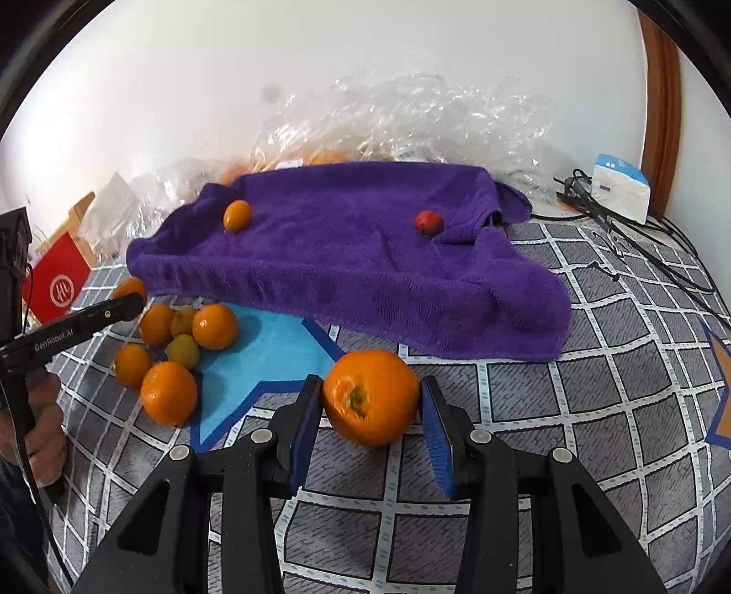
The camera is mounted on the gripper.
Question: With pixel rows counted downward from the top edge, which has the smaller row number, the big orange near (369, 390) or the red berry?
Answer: The red berry.

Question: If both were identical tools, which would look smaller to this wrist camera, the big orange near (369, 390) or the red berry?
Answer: The red berry.

